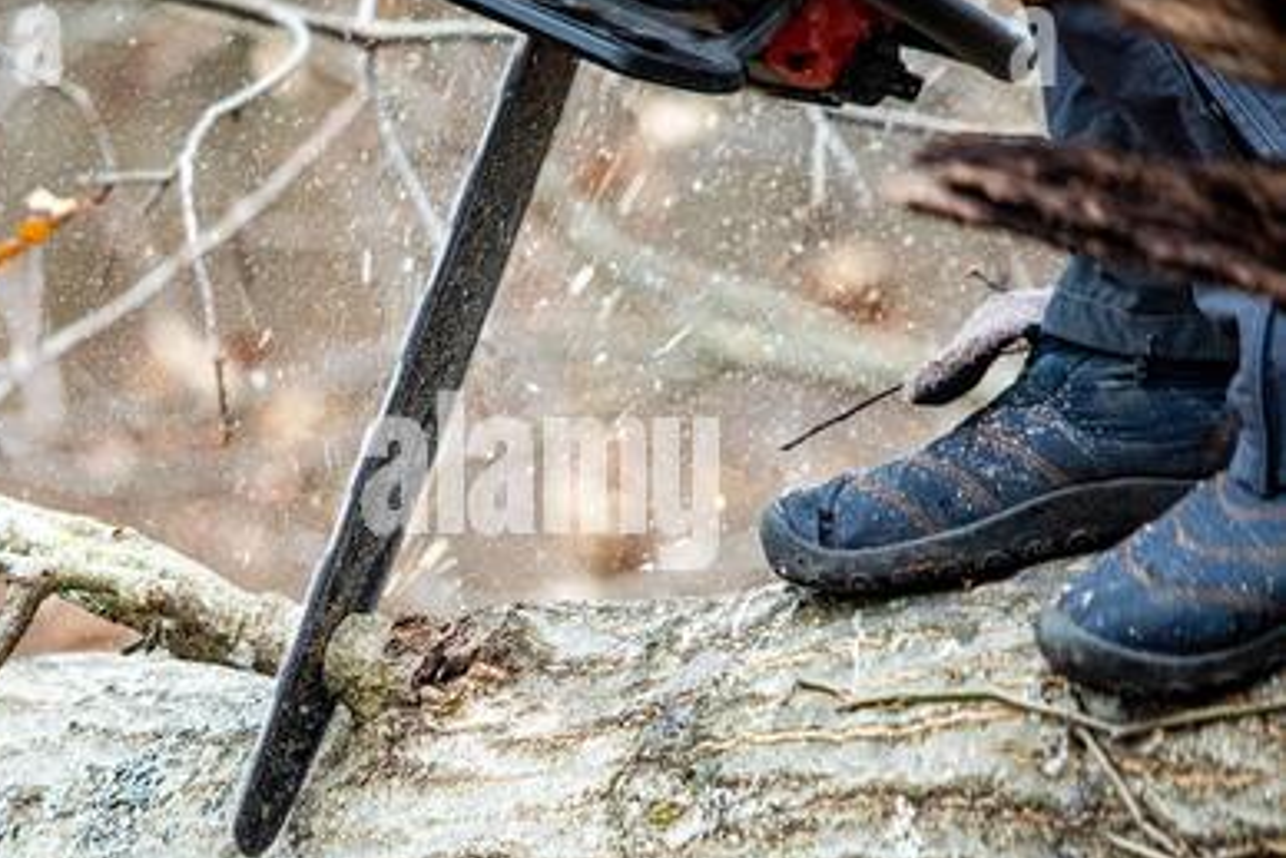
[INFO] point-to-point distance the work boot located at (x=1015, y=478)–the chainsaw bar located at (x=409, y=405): 0.32 m.
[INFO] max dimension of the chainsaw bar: 0.46 m.
